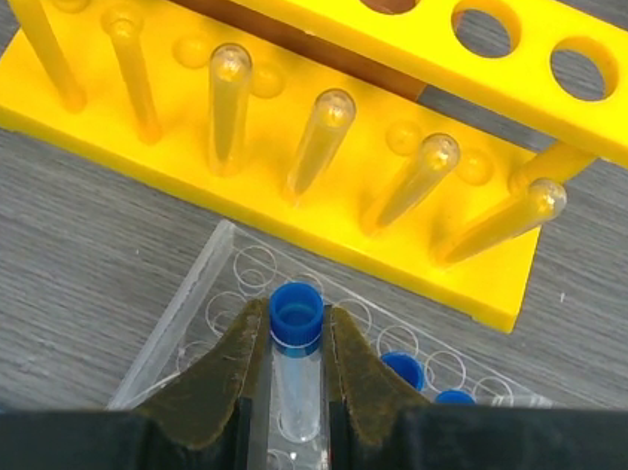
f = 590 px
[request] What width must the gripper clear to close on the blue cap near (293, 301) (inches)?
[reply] 0.5 in.
